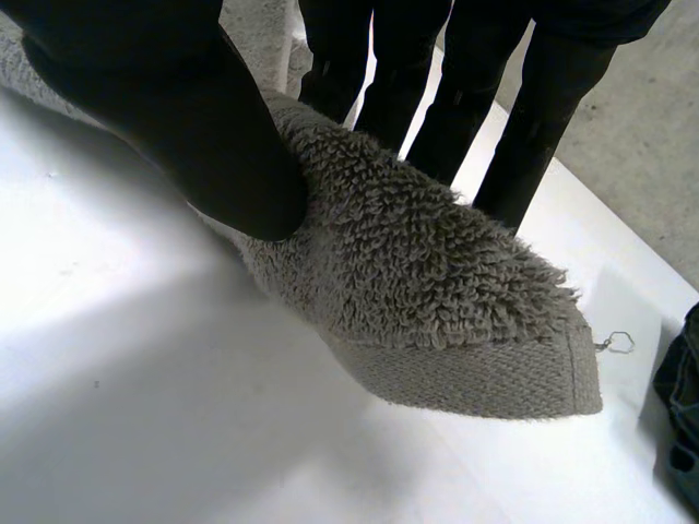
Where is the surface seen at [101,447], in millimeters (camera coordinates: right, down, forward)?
(-70, 54, 122)

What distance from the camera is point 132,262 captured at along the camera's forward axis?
6.39 inches

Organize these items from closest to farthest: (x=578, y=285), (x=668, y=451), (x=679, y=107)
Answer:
1. (x=668, y=451)
2. (x=578, y=285)
3. (x=679, y=107)

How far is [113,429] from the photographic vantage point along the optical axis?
0.414ft

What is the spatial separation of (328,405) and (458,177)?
0.272 metres

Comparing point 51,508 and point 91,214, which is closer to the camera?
point 51,508

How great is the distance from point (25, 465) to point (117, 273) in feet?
0.219

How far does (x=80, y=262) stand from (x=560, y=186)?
0.539m

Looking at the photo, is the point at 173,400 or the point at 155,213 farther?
the point at 155,213

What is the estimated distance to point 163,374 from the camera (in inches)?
5.63

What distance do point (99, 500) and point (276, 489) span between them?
0.051 m

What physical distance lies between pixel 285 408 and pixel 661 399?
29.2 centimetres

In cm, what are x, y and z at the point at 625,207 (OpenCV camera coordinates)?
(38.6, -7.0, 58.9)

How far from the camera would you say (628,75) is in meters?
0.543

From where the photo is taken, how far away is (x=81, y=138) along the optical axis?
0.182m

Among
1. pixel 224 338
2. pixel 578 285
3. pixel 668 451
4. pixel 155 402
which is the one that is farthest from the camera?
pixel 578 285

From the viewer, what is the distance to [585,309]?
0.337m

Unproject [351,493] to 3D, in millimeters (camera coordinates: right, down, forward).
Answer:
(2, 83, 150)

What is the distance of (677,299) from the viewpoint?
1.598 ft

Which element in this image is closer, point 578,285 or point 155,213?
point 155,213

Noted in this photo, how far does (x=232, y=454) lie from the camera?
13.8 cm

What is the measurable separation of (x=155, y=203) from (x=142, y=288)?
0.041 metres

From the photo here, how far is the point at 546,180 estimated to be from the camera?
0.519 m
